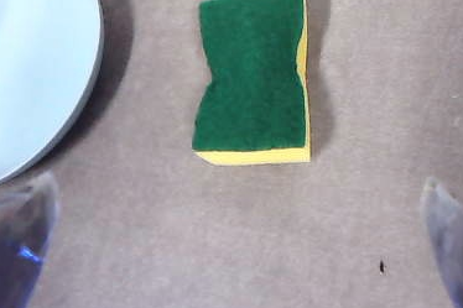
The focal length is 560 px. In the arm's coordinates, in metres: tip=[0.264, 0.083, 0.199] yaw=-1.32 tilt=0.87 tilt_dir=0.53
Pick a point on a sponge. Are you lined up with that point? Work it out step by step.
Sponge: pixel (254, 74)
Spot straight below the gripper: (345, 285)
Error right in the image ~ -0.038 m
Error up in the image ~ 0.110 m
Image right, in the arm's axes = (cos(yaw), sin(yaw)) = (cos(-1.32), sin(-1.32)) = (0.248, -0.969)
Image up, in the arm's axes = (-sin(yaw), cos(yaw)) = (0.969, 0.248)
Move = error right * image right + error up * image up = -0.038 * (0.248, -0.969) + 0.110 * (0.969, 0.248) = (0.097, 0.064) m
Target = tip + move = (0.264, 0.083) + (0.097, 0.064) = (0.361, 0.147) m
Distance to move = sqrt(0.097**2 + 0.064**2) = 0.116 m
Lined up (within 0.02 m)? 0.116 >= 0.02, so no
